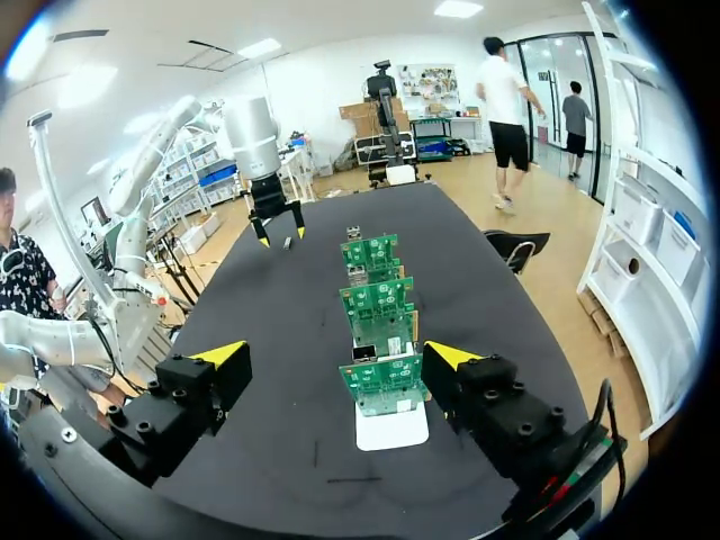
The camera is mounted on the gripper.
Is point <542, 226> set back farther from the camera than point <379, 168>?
no
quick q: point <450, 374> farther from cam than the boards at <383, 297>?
no
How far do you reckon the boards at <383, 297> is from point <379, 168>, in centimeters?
307.2
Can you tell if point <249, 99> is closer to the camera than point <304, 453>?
no
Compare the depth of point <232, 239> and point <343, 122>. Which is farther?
point <343, 122>
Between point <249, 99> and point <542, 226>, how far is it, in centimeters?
223.5
